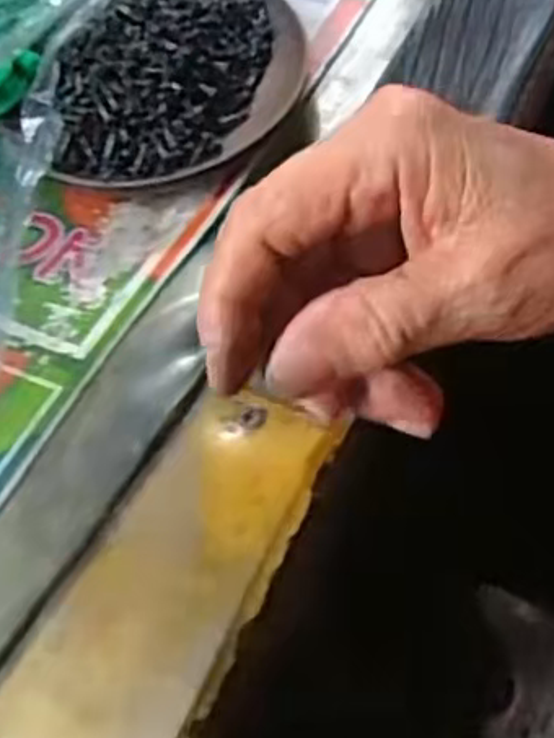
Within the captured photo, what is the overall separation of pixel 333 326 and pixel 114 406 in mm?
98

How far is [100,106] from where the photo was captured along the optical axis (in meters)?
0.340

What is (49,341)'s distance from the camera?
1.054ft

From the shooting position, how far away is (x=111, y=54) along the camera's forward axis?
34.7 centimetres

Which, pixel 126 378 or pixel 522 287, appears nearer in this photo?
pixel 522 287

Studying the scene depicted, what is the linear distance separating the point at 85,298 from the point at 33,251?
32mm

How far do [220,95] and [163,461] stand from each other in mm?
138

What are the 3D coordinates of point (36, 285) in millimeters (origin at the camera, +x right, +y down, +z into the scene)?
(-79, -28, 336)

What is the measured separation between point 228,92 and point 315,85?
0.035 meters

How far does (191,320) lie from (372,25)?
0.148 meters

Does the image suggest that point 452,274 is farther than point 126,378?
No

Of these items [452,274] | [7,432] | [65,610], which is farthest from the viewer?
[7,432]

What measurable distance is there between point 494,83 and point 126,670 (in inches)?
8.86

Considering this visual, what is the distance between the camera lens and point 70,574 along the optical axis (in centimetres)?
27.8

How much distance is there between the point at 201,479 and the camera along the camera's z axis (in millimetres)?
290

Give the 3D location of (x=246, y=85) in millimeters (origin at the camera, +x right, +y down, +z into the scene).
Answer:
(-11, -105, 357)

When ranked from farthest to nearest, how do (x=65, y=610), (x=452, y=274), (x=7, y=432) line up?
(x=7, y=432) → (x=65, y=610) → (x=452, y=274)

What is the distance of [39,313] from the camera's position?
1.080 feet

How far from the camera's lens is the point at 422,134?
0.225m

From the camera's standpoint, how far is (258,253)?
0.234 metres

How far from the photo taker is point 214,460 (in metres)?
0.293

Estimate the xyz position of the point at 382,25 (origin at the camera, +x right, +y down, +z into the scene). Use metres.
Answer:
(0.041, -0.136, 0.378)
